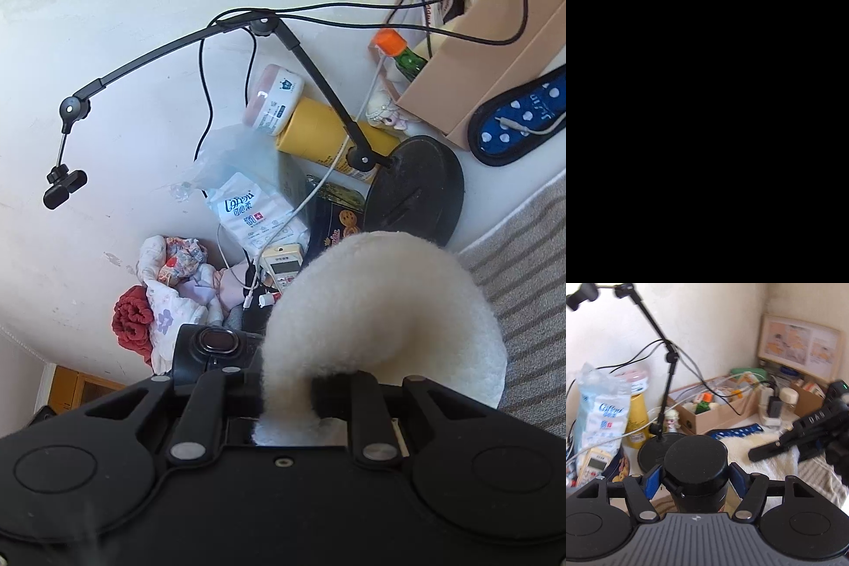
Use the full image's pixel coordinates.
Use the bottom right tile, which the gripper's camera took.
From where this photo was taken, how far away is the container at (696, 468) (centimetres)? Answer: 11.6 centimetres
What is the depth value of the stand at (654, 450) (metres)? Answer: 0.405 metres
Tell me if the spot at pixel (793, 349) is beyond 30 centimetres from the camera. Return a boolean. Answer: True
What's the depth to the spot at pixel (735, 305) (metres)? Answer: 0.516 metres
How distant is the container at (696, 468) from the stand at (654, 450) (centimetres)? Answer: 31.9 centimetres
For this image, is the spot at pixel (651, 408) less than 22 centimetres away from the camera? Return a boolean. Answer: False
